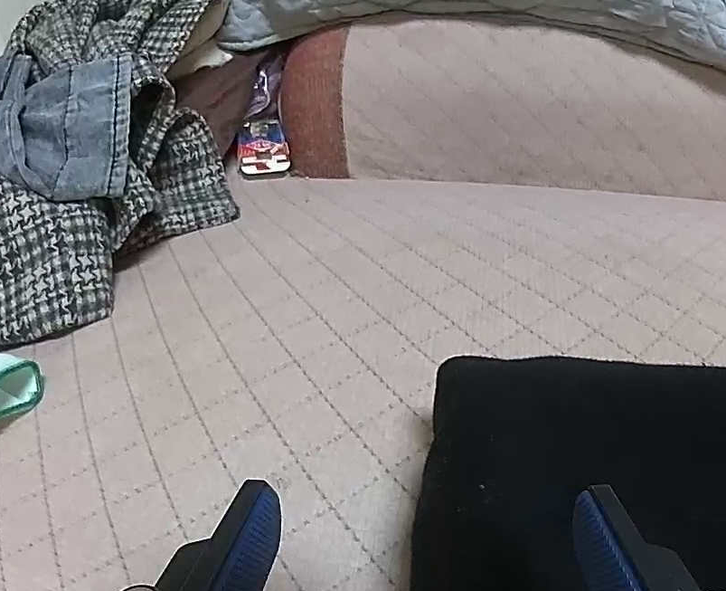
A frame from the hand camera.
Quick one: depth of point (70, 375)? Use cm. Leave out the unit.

34.3

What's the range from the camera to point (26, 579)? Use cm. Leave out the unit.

20.4

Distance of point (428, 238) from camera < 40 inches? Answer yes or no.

Yes.

